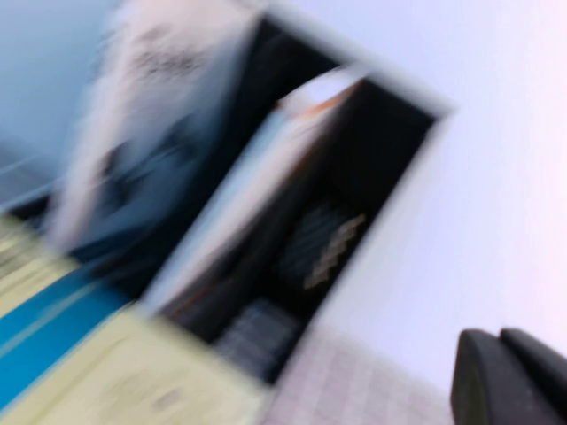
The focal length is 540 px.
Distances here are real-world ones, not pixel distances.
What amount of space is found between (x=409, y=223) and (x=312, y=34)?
0.23 m

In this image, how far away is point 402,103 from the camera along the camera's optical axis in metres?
0.53

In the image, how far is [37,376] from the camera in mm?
282

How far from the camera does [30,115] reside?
65.9 cm

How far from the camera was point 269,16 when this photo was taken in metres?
0.53

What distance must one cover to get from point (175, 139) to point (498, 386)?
1.500ft

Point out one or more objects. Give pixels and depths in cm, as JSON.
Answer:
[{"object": "stand", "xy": [372, 150], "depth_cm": 55.6}, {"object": "yellow-green book", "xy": [116, 373], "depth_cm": 30.5}]

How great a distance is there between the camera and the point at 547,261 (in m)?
0.59

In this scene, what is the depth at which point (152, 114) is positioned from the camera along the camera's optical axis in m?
0.45

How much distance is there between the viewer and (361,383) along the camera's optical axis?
1.989 ft

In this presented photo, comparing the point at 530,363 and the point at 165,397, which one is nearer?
the point at 530,363

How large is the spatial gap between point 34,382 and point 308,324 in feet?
1.24

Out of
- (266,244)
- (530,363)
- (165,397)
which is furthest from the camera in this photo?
(266,244)

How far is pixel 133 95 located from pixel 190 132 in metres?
0.13

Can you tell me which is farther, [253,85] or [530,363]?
[253,85]

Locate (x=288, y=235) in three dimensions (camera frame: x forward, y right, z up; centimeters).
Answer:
(61.5, 0.8, -1.3)

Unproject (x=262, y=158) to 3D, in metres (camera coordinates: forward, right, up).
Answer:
(0.350, -0.012, 0.043)

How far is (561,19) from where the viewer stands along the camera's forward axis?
50.7 cm
